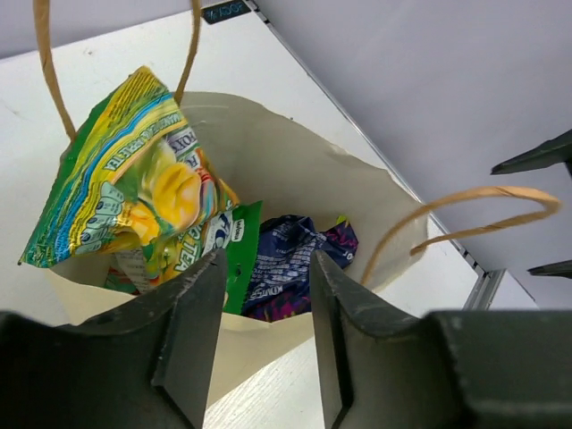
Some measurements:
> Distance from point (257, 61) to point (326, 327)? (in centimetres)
59.2
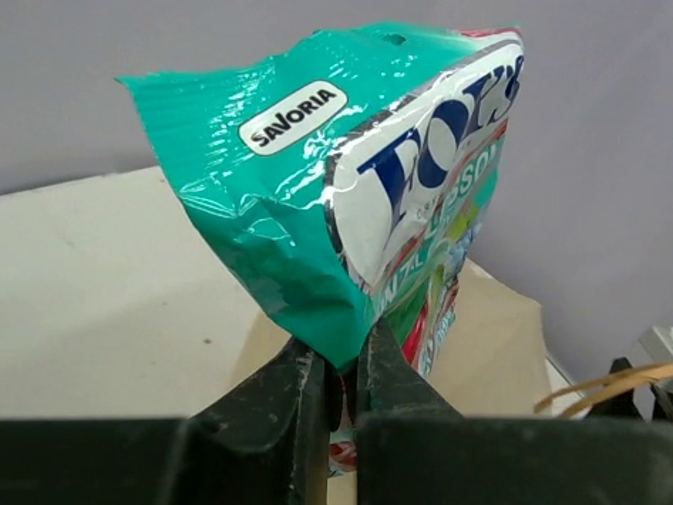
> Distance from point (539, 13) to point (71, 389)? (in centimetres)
64.3
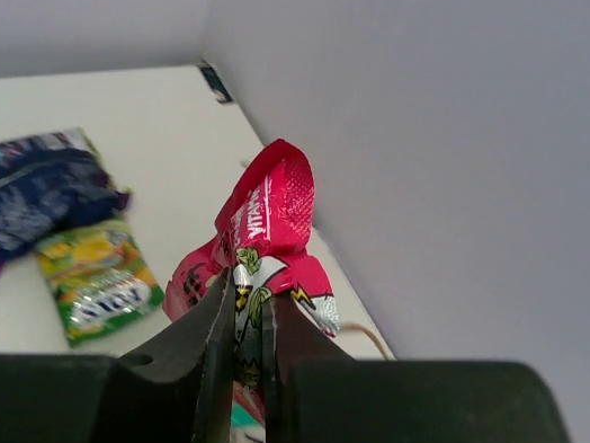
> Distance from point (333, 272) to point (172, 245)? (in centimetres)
26.7
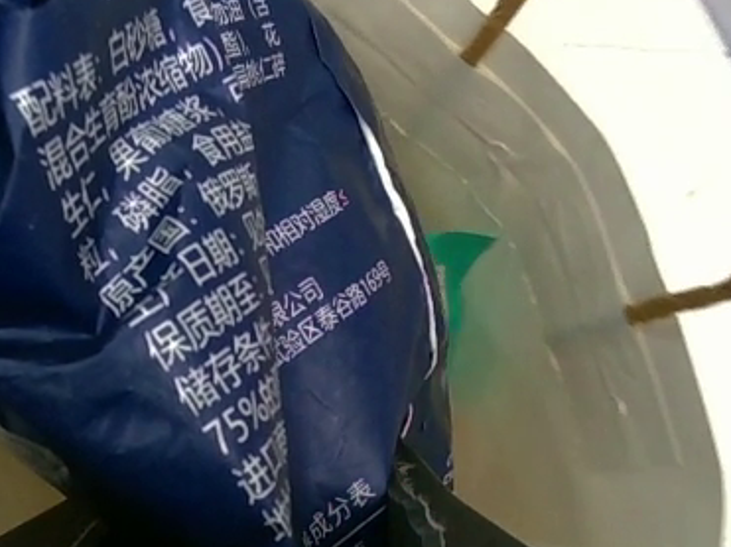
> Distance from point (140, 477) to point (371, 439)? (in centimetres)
3.9
